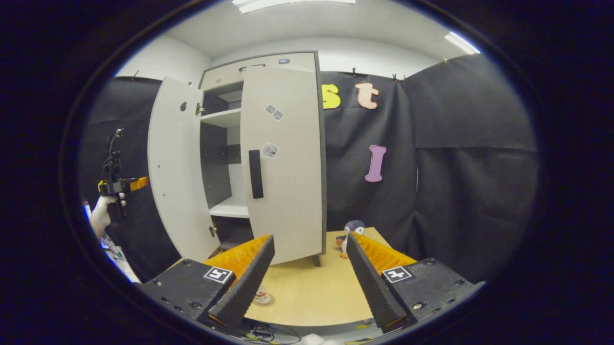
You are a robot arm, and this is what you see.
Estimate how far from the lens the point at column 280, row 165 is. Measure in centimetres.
46.5
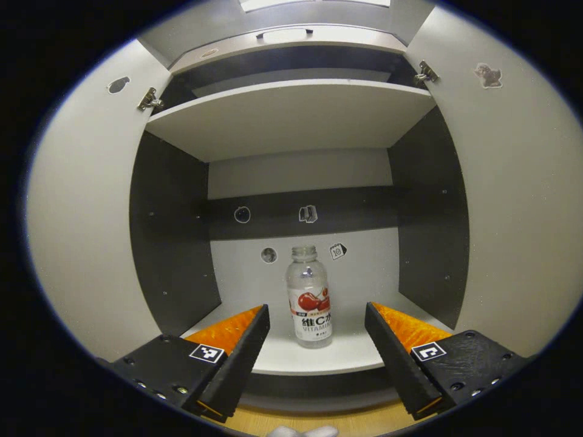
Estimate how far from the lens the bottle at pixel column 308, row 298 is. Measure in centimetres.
24.1
